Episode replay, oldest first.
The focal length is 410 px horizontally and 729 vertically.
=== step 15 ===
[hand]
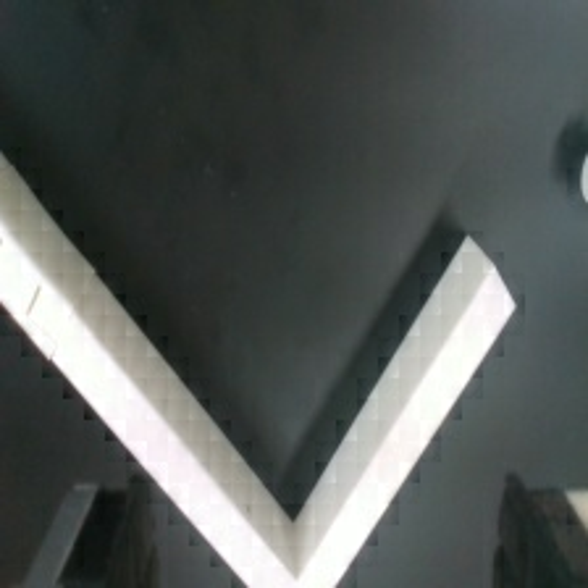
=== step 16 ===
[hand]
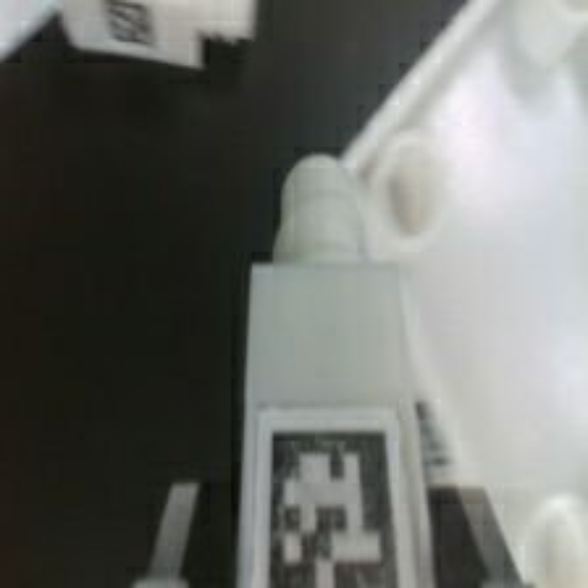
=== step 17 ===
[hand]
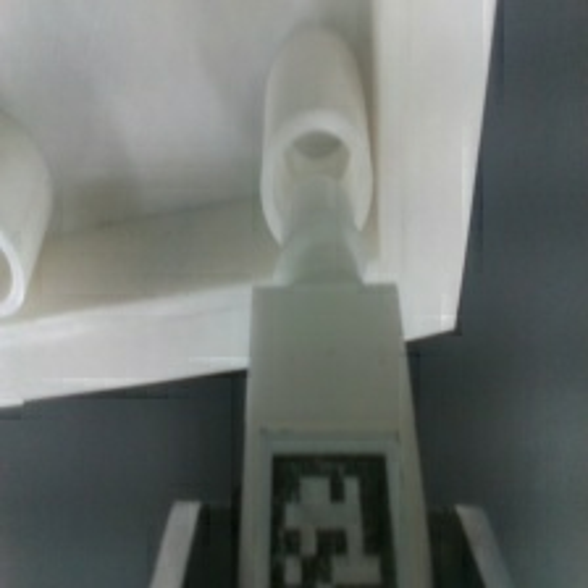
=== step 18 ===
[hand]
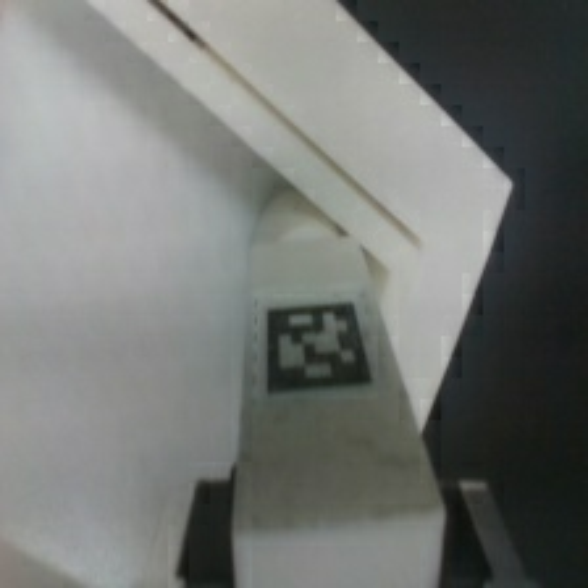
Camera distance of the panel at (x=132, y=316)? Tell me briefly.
0.143 m.
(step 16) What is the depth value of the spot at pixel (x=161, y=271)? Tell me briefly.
0.206 m, roughly.
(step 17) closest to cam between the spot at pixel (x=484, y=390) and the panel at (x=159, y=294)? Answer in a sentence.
That's the panel at (x=159, y=294).
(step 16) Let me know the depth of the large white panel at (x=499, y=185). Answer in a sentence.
It's 0.225 m away.
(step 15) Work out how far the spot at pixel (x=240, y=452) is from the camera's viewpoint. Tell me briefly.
About 0.254 m.
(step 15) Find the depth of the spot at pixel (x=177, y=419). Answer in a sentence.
It's 0.226 m away.
